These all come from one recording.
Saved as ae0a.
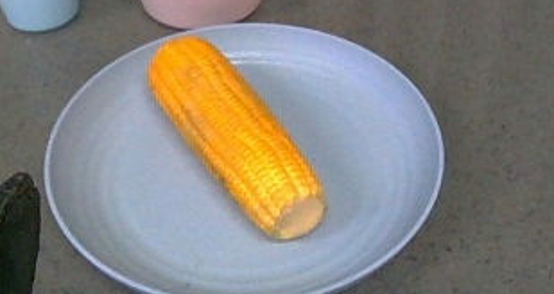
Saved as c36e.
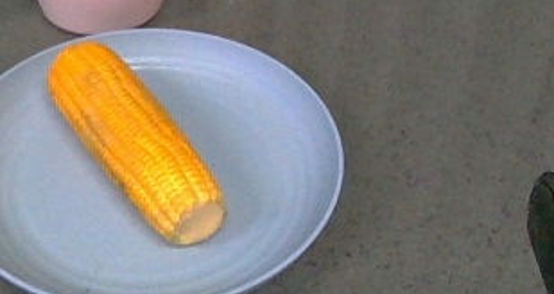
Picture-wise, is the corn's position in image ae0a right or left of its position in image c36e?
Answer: right
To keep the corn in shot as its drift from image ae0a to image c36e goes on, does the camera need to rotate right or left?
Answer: left
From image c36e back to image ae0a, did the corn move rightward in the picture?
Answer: yes
